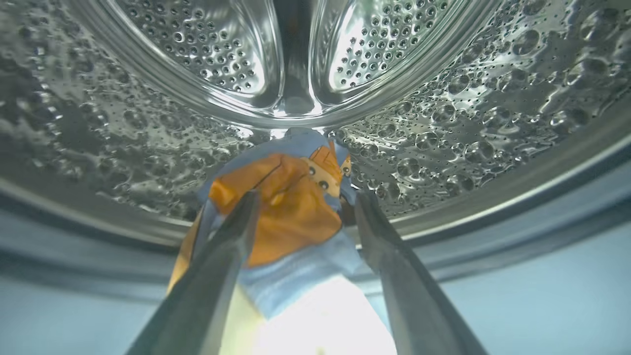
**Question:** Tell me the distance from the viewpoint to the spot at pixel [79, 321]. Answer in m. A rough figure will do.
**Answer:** about 0.11 metres

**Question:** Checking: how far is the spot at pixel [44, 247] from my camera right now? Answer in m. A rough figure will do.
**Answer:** about 0.12 metres

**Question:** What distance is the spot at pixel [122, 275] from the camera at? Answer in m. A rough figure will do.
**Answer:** about 0.14 metres

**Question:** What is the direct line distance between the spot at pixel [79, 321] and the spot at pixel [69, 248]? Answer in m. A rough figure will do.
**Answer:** about 0.04 metres

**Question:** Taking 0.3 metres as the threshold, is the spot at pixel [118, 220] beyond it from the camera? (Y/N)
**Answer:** N

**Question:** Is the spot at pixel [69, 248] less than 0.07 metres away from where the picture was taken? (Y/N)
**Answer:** N

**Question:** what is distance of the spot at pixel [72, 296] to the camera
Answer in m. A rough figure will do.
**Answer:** about 0.12 metres

